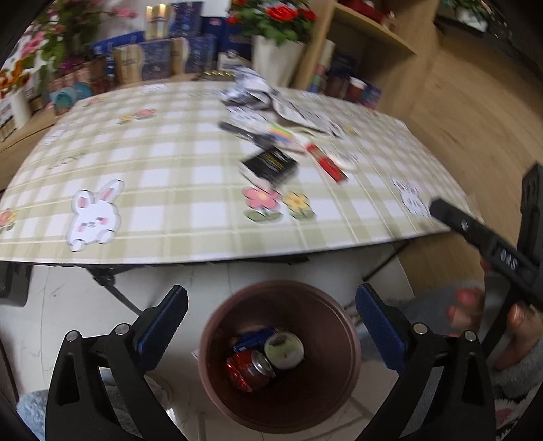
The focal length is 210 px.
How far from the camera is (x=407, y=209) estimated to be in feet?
0.946

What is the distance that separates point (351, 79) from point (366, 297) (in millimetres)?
853

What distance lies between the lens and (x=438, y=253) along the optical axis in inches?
25.52

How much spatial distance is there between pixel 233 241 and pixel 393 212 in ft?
0.766

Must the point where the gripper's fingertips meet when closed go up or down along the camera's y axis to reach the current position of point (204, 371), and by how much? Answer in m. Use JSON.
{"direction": "down", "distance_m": 0.165}

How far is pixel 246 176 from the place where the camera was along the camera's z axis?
243 mm

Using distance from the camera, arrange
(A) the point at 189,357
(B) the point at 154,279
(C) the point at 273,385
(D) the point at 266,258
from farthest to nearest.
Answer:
(B) the point at 154,279
(A) the point at 189,357
(C) the point at 273,385
(D) the point at 266,258

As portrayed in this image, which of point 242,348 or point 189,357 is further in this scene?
point 189,357

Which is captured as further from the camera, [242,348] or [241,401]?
[242,348]

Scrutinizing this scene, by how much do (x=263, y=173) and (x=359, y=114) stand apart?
0.526m

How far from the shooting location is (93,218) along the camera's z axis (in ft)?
0.543

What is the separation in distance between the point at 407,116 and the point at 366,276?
74.5 centimetres

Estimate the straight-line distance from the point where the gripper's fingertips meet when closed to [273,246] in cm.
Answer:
6.8

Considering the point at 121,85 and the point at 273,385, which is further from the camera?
the point at 121,85

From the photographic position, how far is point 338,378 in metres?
0.278

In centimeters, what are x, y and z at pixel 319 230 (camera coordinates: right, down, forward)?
(5.3, 0.5, 21.9)

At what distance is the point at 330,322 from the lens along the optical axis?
0.346 m

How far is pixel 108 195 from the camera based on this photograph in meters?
0.187

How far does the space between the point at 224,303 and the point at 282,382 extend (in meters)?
0.276

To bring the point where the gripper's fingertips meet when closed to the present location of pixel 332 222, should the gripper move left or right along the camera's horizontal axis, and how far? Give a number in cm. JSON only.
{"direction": "right", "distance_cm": 7.1}

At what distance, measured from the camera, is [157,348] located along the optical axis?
6.9 centimetres

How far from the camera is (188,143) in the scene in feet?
0.882

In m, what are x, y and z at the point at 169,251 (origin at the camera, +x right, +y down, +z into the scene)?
(-0.089, 0.023, 0.169)

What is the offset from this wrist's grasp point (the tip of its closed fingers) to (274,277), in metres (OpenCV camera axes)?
(0.014, 0.144, 0.576)

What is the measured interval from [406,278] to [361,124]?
73.2cm

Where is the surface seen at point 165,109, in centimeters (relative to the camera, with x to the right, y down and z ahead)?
(-20.7, -23.0, 33.0)

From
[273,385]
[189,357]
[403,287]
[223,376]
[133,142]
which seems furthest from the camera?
[403,287]
